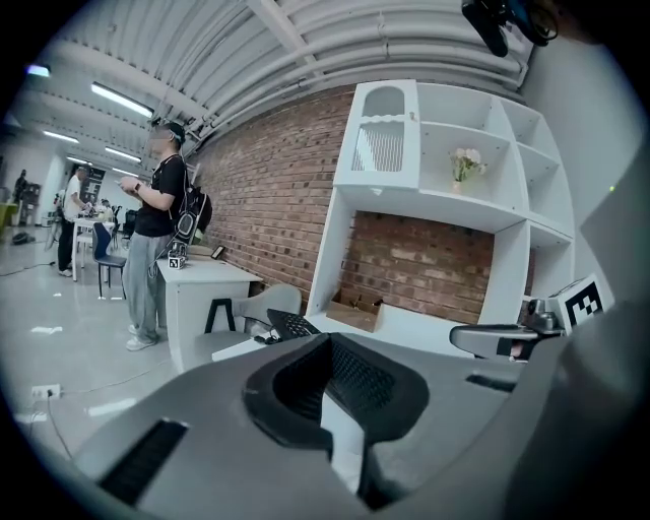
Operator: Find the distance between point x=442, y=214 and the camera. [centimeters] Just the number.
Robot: 51.2
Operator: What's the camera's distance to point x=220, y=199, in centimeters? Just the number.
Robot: 144.3
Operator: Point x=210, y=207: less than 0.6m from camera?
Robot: no
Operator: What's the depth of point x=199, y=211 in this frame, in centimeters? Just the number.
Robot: 90.2
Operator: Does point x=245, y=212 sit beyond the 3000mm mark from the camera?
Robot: no
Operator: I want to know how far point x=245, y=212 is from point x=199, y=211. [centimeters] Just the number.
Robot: 38.3
